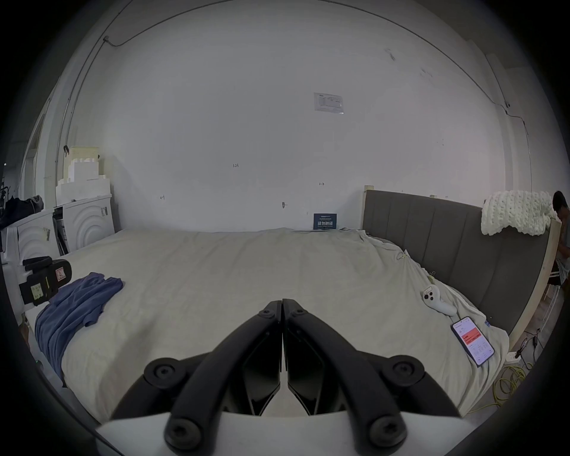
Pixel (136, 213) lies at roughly 44.2 in from the camera.
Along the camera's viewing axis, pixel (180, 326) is 12.5 in out.
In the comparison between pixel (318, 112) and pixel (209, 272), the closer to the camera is pixel (209, 272).
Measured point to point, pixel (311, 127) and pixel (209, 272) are 43.5 in apart.
